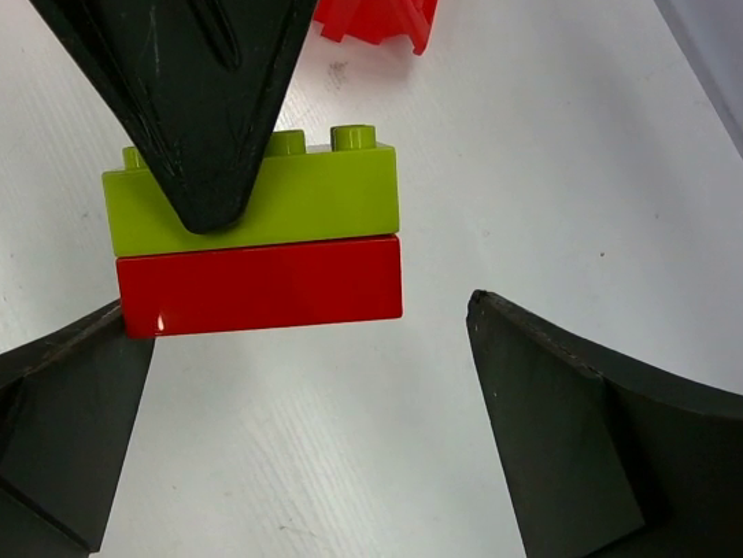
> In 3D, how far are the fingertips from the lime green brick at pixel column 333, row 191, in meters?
0.043
